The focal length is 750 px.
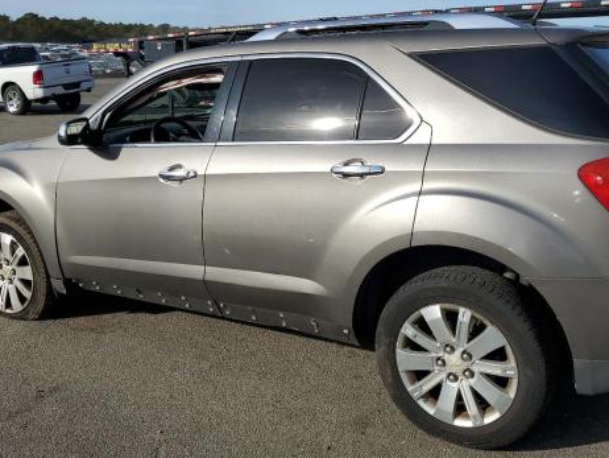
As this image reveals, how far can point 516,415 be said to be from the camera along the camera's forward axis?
3.07 metres

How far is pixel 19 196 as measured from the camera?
15.1ft

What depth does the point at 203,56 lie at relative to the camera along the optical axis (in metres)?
4.09

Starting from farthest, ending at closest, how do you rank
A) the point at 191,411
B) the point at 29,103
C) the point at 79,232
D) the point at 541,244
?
the point at 29,103 → the point at 79,232 → the point at 191,411 → the point at 541,244

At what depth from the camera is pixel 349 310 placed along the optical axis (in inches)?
138

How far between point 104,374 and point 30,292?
103 cm

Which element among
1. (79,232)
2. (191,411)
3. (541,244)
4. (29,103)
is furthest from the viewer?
(29,103)

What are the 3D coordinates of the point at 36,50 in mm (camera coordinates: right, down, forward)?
(-7421, -4939, 20954)

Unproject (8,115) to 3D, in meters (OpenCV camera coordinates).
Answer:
(-7.89, -3.04, 20.30)

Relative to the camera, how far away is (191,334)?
4.62 meters

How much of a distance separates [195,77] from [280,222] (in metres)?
1.13

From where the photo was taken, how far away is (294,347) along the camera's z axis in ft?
14.4

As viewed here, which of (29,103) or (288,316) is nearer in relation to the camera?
(288,316)

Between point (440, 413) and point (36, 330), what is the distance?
2715 millimetres

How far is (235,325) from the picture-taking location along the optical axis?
4.75 meters

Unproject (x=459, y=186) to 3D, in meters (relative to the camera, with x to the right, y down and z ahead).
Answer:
(0.65, -0.18, 3.08)

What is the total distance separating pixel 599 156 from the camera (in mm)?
2835

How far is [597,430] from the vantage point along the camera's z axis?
3.33 meters

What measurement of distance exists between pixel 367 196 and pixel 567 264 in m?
0.91

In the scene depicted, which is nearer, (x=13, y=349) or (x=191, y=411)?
(x=191, y=411)

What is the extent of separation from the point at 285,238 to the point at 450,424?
3.72 feet

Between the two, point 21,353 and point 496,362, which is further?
point 21,353

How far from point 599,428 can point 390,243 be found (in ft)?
4.20
